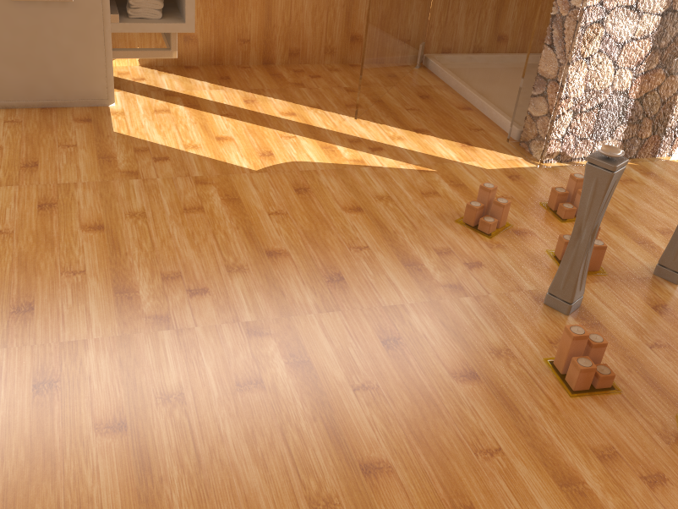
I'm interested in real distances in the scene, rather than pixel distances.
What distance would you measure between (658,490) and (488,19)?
2895 mm

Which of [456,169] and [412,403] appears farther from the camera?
[456,169]

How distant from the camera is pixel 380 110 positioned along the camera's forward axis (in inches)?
130

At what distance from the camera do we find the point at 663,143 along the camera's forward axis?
3075 millimetres

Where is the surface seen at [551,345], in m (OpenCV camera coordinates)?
(0.55, 0.24, 1.98)

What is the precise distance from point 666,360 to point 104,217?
1646 mm

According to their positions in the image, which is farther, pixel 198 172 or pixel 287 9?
pixel 287 9

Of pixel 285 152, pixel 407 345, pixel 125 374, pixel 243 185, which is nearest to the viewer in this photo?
pixel 125 374

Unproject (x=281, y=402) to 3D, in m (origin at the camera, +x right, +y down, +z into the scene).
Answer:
(-0.13, 0.33, 1.69)

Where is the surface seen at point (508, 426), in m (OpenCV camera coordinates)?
(0.38, 0.39, 1.71)

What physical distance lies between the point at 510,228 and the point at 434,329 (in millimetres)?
662

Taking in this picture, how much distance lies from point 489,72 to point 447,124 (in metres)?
0.80

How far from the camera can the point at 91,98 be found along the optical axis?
9.81 ft

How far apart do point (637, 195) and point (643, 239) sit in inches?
13.6

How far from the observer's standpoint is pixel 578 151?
296 cm

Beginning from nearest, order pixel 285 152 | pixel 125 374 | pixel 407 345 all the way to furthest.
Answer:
1. pixel 125 374
2. pixel 407 345
3. pixel 285 152

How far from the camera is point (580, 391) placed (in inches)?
72.3

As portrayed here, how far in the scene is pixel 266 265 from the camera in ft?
7.07

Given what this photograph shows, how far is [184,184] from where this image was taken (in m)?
2.52

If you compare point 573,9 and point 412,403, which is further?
point 573,9

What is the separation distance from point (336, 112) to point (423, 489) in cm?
202

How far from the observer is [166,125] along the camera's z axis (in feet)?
9.59

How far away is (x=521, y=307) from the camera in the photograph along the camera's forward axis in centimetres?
212
